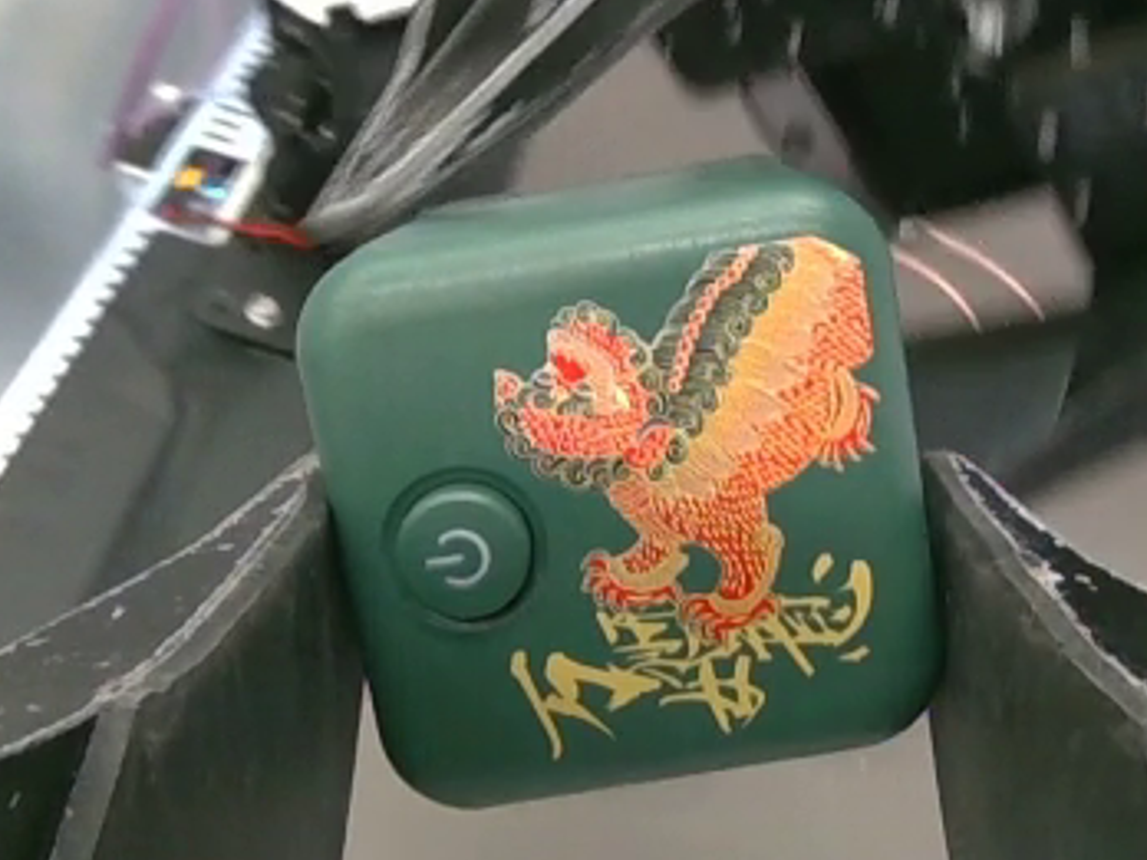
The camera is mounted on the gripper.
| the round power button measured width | 0.5 inches. |
